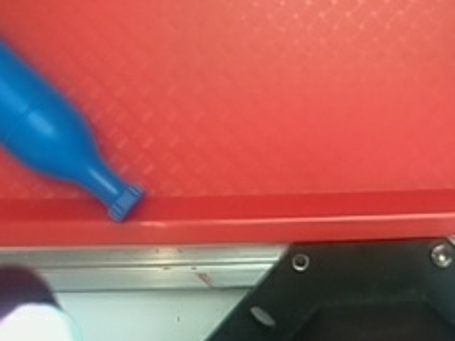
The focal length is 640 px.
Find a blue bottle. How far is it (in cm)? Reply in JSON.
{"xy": [22, 112], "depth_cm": 25.6}
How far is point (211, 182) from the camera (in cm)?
27.9
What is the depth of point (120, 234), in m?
0.264
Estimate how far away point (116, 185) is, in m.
0.263
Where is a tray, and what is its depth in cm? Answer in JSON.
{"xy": [315, 52], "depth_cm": 28.2}
